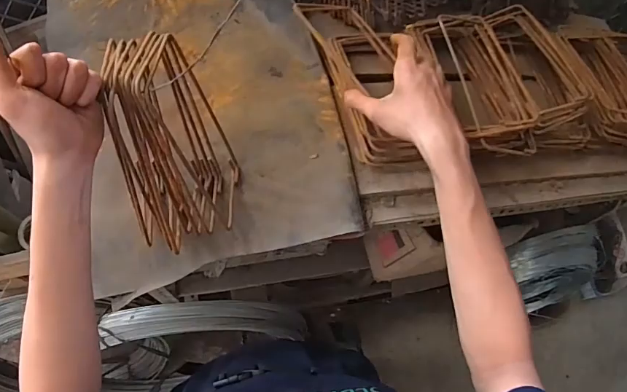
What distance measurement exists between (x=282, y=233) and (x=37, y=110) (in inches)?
11.90

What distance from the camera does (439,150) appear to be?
0.399 metres

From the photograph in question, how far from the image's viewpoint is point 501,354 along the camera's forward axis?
37.5 centimetres

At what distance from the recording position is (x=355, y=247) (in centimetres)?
82.1

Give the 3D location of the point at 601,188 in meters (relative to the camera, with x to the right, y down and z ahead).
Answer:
(0.493, -0.026, 0.646)

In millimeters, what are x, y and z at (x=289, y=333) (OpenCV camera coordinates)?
(-48, 306, 973)

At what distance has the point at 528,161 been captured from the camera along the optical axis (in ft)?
1.925

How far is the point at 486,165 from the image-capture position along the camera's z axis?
570 millimetres

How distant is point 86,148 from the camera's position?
0.971 ft

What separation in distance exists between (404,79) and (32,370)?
0.430 m

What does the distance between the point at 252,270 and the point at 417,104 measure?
1.610ft

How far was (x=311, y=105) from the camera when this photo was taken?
0.570 meters

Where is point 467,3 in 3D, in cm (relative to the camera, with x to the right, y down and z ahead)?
(27.3, -32.5, 68.2)

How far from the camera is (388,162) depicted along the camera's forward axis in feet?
1.782

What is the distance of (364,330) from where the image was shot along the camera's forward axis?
5.155 feet
